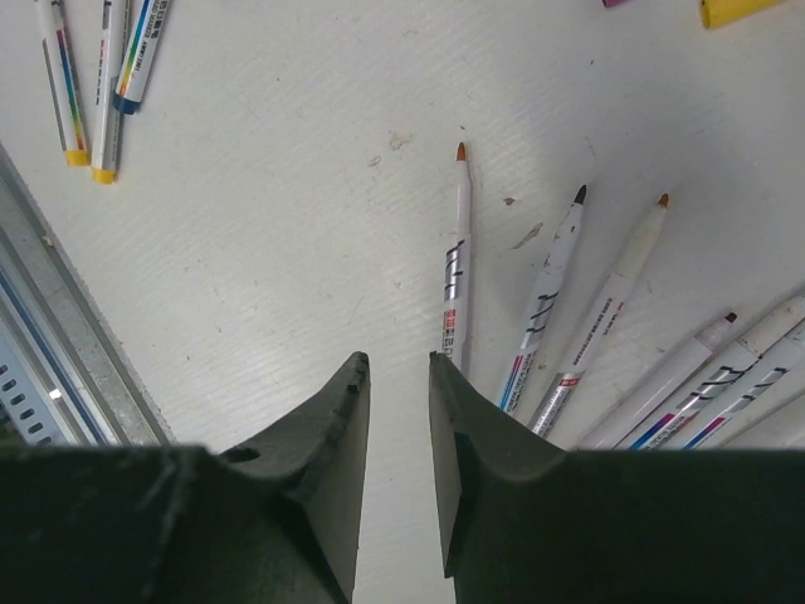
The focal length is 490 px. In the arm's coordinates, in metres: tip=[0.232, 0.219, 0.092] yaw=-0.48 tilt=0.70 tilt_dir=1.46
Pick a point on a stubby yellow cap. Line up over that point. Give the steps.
Stubby yellow cap: pixel (77, 157)
Where the gripper would land: (450, 306)
Offset right in the image ~ -0.195 m
Offset up in the image ~ 0.067 m
Image right, in the arm's axes = (cos(yaw), sin(yaw)) = (cos(-0.48), sin(-0.48)) = (0.887, -0.462)
Image up, in the arm's axes = (-sin(yaw), cos(yaw)) = (0.462, 0.887)
Move = offset right * image right + offset up * image up = -0.195 * (0.887, -0.462) + 0.067 * (0.462, 0.887) = (-0.142, 0.150) m
Goal = tip + move = (0.232, 0.219) + (-0.142, 0.150) = (0.090, 0.369) m
Length of the move = sqrt((-0.142)**2 + 0.150**2) = 0.207 m
Lined up already (within 0.02 m)? 0.207 >= 0.02, so no
